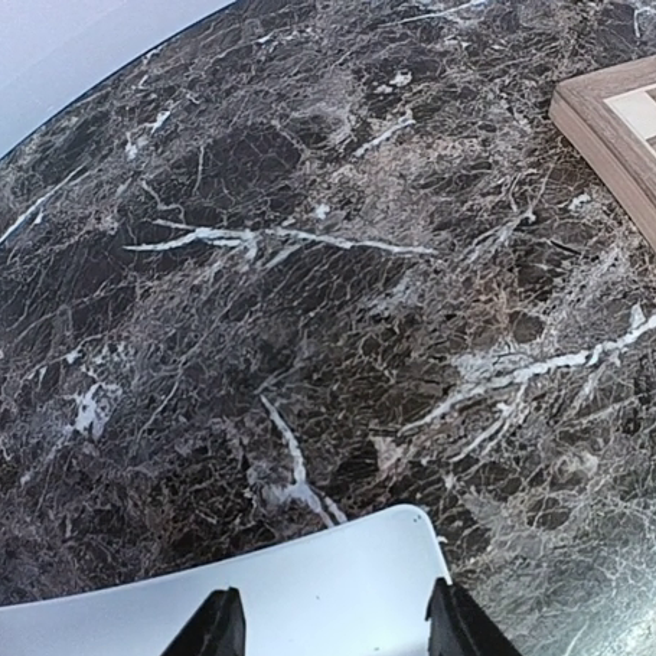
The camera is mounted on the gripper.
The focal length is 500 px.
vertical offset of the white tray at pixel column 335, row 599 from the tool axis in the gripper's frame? down: 8.6 cm
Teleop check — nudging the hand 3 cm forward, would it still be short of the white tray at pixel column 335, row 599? yes
